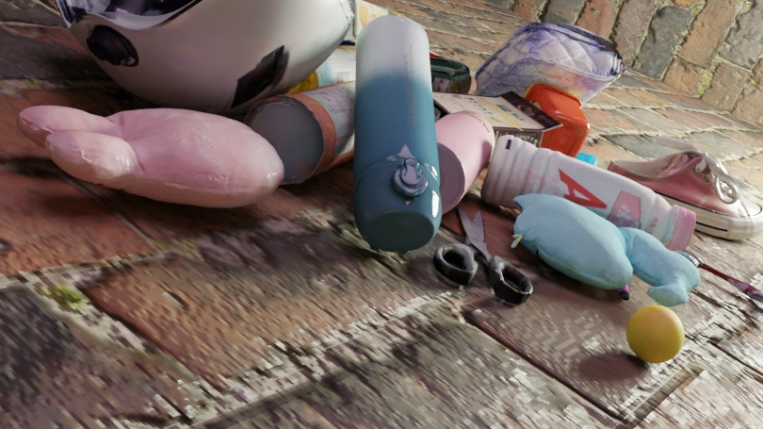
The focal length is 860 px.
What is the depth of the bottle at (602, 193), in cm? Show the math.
Opposite edges: (487, 167), (694, 227)
Actual span across the line of sight ~ 20.2 cm
Span in pixels = sqrt((694 - 487)**2 + (227 - 167)**2) = 216 px
Distance from the camera = focal length * actual span / span in pixels = 860 * 20.2 / 216 = 80.4 cm
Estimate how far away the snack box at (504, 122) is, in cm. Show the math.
Opposite edges: (433, 98), (559, 125)
Actual span across the line of sight ~ 14.5 cm
Span in pixels = sqrt((559 - 433)**2 + (125 - 98)**2) = 129 px
Distance from the camera = focal length * actual span / span in pixels = 860 * 14.5 / 129 = 96.7 cm
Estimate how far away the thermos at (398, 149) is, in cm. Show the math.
Opposite edges: (397, 15), (397, 253)
Actual span across the line of sight ~ 18.2 cm
Span in pixels = 253 - 15 = 238 px
Distance from the camera = focal length * actual span / span in pixels = 860 * 18.2 / 238 = 65.8 cm
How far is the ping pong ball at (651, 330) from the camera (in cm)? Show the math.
Opposite edges: (625, 334), (684, 334)
Actual span across the line of sight ~ 4.2 cm
Span in pixels = 684 - 625 = 59 px
Distance from the camera = focal length * actual span / span in pixels = 860 * 4.2 / 59 = 61.2 cm
